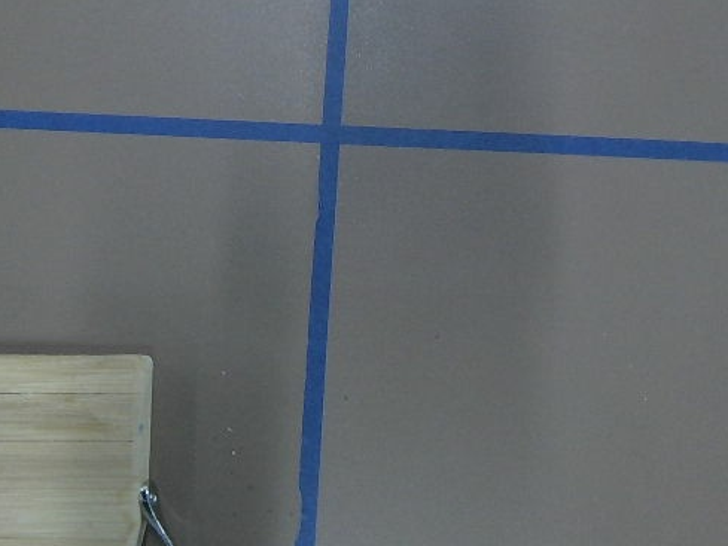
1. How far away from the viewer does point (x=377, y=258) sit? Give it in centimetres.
36.2
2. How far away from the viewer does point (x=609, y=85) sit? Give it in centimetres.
37.6
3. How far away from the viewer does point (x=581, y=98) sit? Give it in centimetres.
37.5
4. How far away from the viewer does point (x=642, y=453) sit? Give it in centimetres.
35.8
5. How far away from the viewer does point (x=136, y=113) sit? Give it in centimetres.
36.5
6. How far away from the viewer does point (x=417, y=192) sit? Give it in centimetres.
36.6
